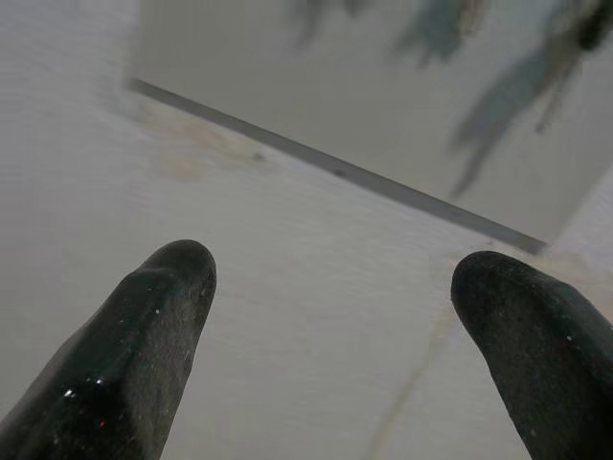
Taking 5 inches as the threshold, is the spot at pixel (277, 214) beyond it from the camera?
yes
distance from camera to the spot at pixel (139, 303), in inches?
Around 2.7 inches.
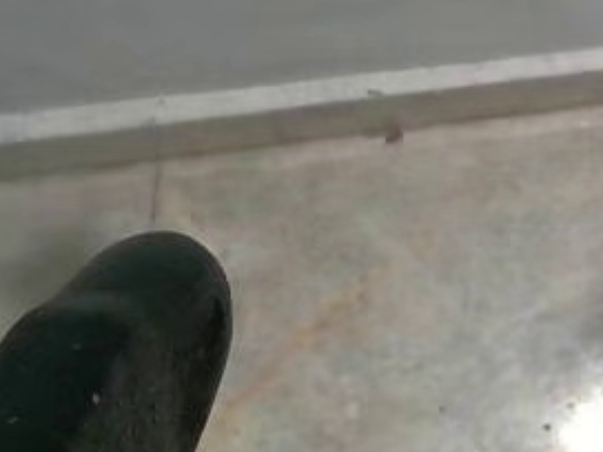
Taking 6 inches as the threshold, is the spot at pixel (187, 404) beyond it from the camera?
no
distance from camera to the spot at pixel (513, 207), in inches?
Around 26.1 inches.
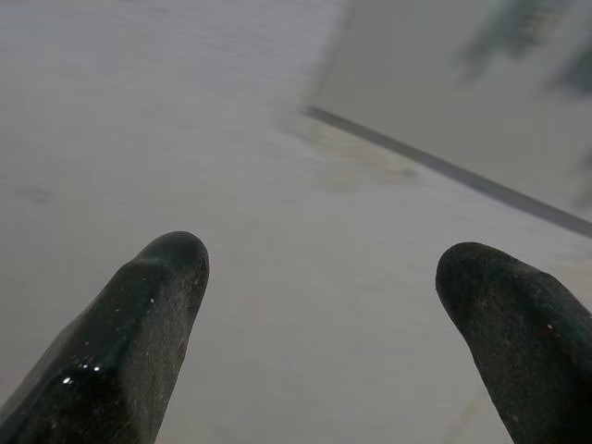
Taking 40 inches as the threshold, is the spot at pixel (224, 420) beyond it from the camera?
no
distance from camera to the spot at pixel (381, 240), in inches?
Around 13.1 inches.
